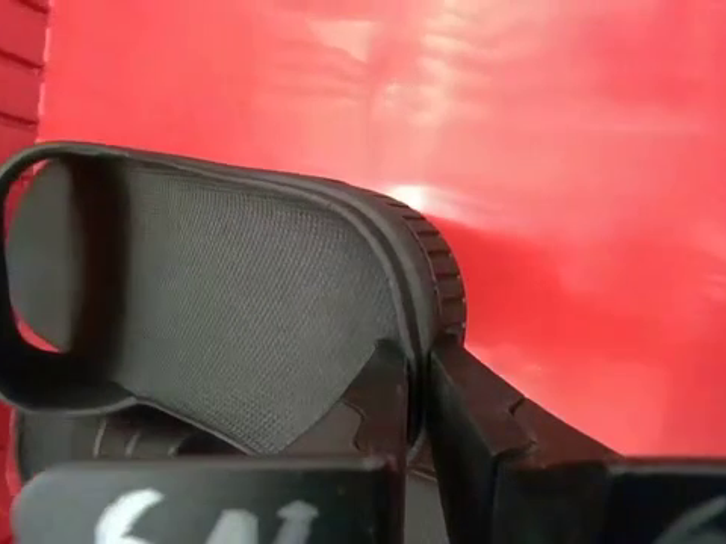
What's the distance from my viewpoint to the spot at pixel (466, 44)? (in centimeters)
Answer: 21.5 cm
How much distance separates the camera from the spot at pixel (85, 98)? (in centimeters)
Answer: 27.5 cm
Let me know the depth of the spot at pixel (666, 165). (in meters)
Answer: 0.190 m
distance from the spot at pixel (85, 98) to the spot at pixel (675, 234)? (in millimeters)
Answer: 302 mm
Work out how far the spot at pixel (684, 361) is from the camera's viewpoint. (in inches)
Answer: 7.4 in
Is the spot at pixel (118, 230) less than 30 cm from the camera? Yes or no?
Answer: yes
